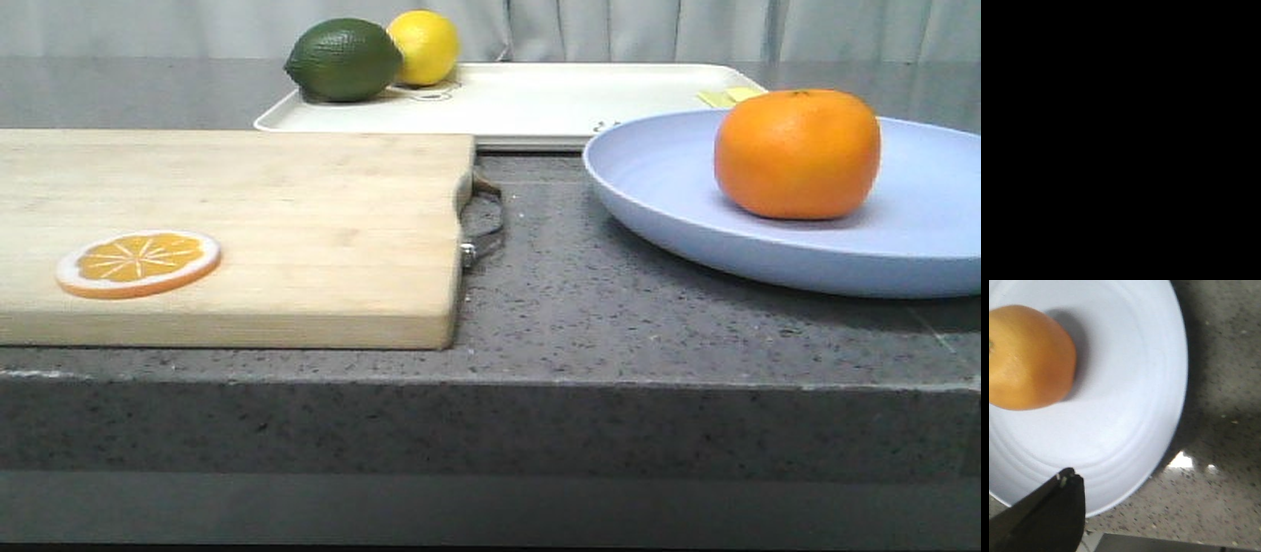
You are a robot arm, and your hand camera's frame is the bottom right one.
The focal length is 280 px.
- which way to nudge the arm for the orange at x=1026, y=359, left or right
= left
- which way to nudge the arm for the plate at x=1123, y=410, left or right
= left
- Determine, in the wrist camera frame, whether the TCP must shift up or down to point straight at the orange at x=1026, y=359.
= up
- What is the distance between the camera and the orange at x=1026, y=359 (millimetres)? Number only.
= 179
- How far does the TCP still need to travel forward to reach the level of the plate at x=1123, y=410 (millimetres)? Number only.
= 107
